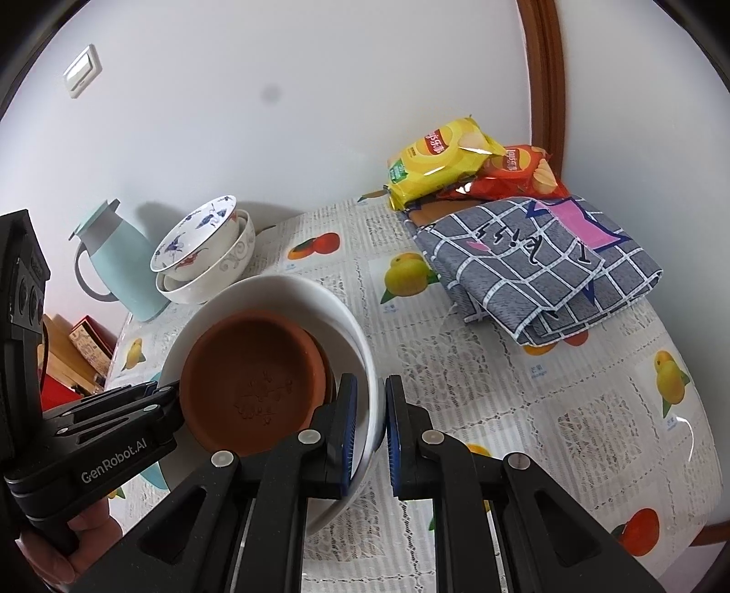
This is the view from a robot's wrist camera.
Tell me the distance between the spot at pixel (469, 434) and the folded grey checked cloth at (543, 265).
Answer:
approximately 19.1 cm
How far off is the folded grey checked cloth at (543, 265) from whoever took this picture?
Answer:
approximately 25.9 cm
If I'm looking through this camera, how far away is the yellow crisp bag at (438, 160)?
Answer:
approximately 34.0 cm
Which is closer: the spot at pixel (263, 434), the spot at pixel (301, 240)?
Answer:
the spot at pixel (263, 434)
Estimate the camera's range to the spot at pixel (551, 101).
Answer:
approximately 34.1 cm
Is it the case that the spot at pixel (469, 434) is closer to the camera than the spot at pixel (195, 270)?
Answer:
yes
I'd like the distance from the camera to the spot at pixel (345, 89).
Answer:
approximately 35.1 cm
